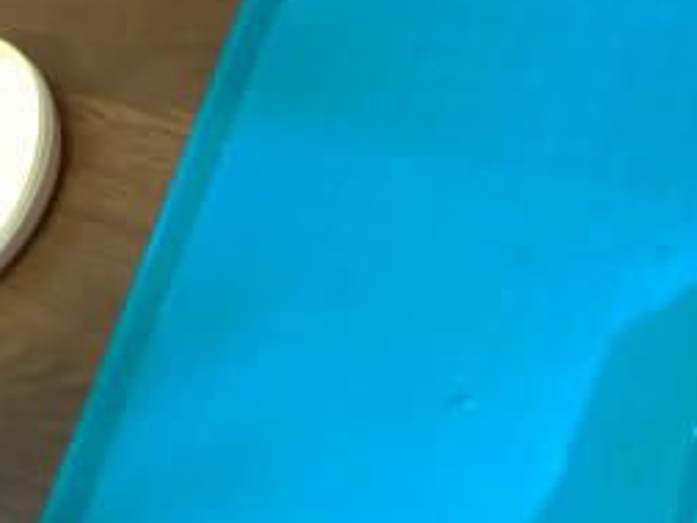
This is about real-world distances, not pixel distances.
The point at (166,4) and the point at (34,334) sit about 0.23 m from each other.
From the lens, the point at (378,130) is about 0.46 m away.
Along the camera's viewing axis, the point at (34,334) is 0.52 m out.
